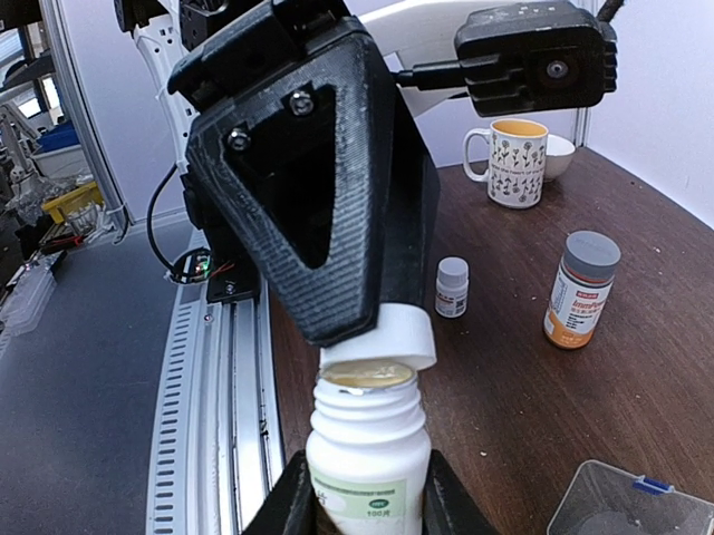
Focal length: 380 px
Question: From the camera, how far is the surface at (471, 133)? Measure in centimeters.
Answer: 53.8 cm

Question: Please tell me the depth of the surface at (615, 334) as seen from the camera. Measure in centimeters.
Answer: 33.2 cm

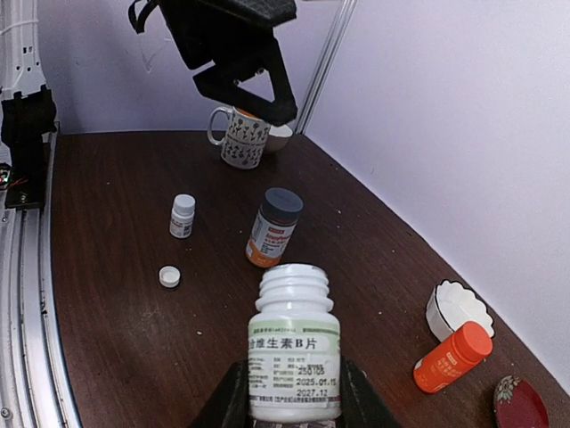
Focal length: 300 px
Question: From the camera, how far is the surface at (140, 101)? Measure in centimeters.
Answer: 63.5 cm

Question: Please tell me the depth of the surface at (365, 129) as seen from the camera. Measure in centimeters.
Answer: 79.4 cm

